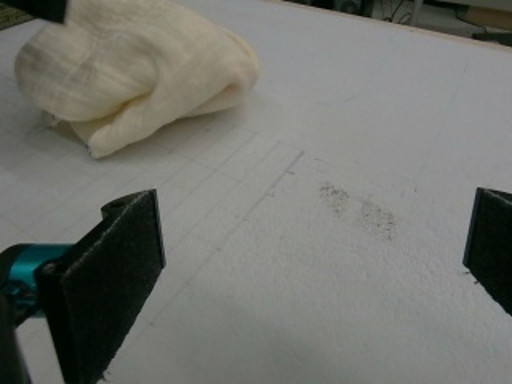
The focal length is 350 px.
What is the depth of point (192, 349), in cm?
14.6
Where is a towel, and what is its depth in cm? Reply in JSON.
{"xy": [125, 69], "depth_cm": 21.2}
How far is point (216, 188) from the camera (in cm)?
21.4
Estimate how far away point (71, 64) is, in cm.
21.4
